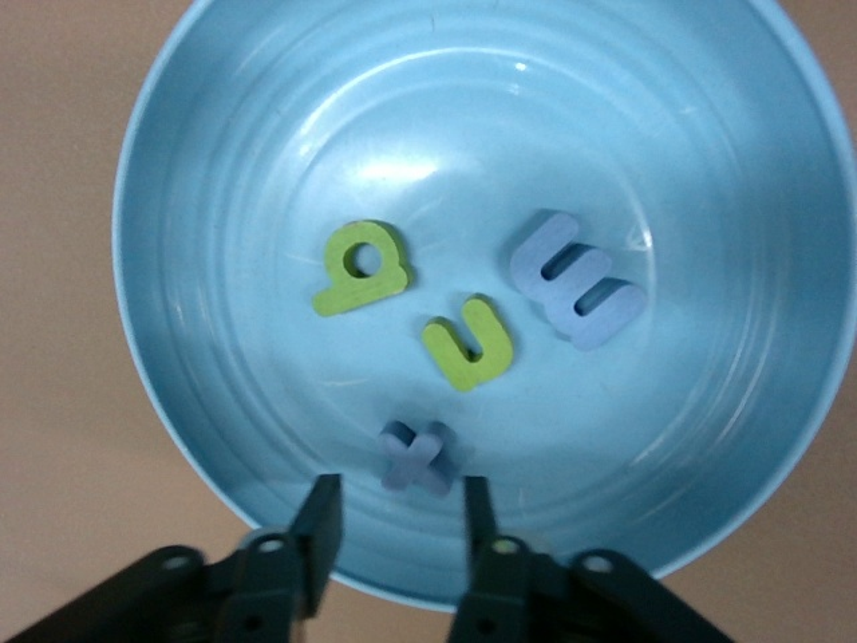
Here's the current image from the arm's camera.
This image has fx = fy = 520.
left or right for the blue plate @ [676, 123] right
